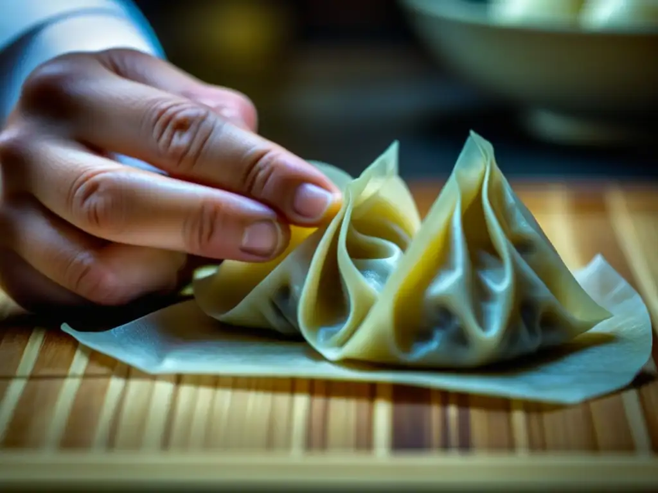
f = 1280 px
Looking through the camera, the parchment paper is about 34.8 cm away.
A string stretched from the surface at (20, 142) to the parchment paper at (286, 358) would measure 10.4 cm.
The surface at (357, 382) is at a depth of 33.6 cm.
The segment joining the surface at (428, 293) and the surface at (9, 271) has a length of 13.0 cm.
